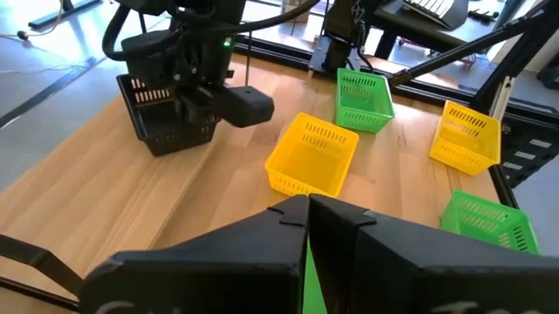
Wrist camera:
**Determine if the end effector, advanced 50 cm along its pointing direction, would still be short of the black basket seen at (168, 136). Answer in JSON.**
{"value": false}

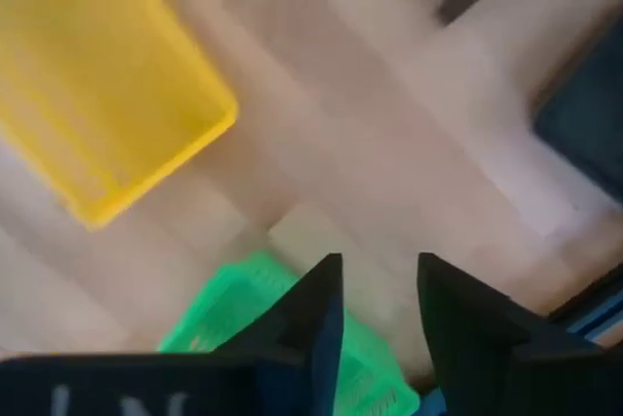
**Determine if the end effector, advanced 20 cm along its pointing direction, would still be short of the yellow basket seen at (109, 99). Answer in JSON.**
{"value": false}

